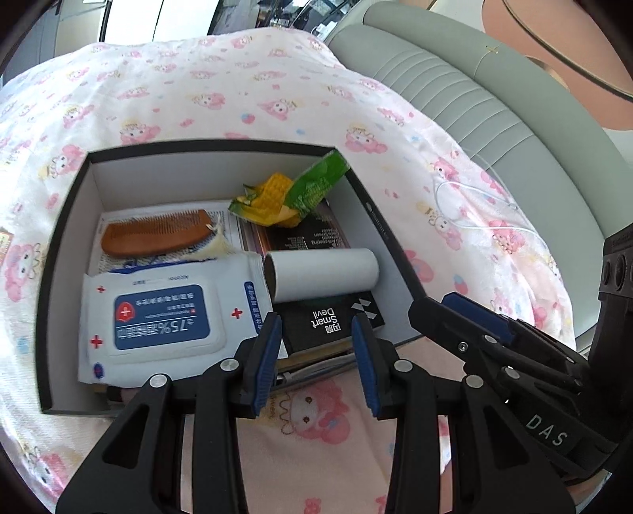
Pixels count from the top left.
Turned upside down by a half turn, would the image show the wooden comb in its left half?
no
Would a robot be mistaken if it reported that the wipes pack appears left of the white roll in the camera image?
no
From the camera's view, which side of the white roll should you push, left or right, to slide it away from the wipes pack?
left
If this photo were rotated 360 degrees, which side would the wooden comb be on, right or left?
left
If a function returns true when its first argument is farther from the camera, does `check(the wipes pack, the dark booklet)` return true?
no
